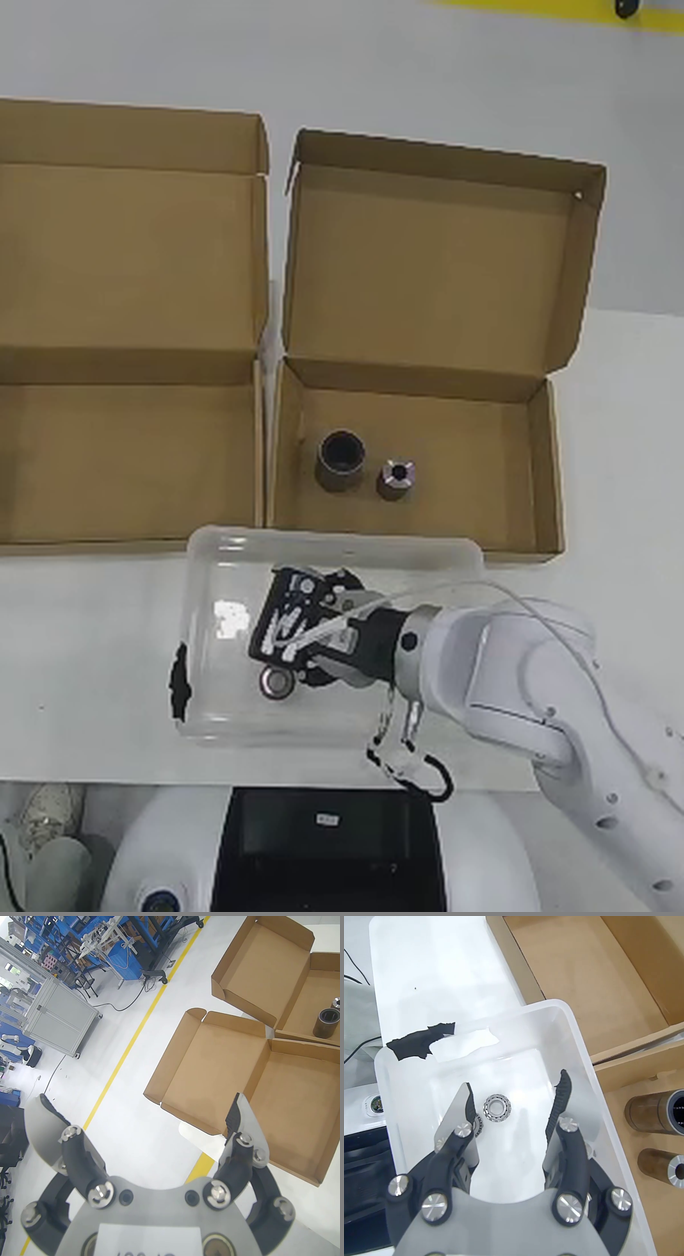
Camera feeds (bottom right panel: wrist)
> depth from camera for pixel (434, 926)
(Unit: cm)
29.7 centimetres.
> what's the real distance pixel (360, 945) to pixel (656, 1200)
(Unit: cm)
Somewhere around 158.5 centimetres.
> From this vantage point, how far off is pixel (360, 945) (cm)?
Approximately 91.1 centimetres.
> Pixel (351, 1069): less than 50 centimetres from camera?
No.
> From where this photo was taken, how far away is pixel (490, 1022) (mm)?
That's 173 millimetres.
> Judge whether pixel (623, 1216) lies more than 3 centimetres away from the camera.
Yes.
